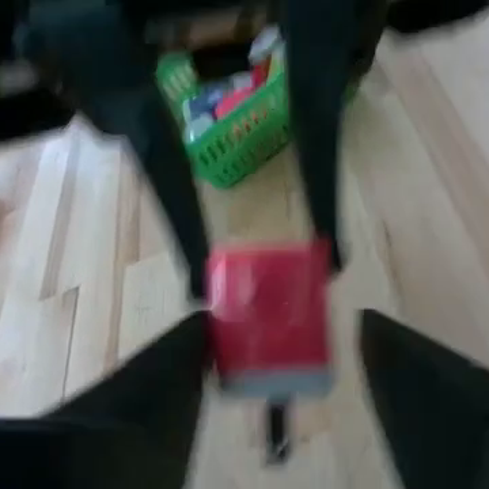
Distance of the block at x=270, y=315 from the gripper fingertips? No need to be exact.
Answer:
About 2 centimeters.
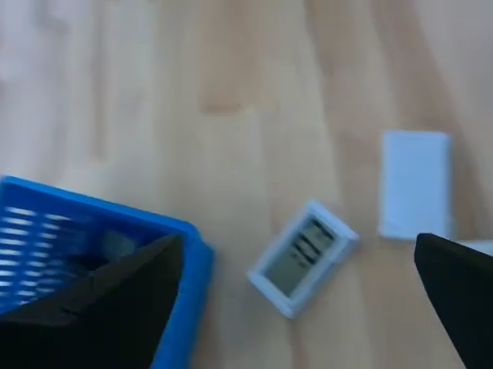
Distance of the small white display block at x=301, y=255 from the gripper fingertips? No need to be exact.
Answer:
About 9 centimeters.
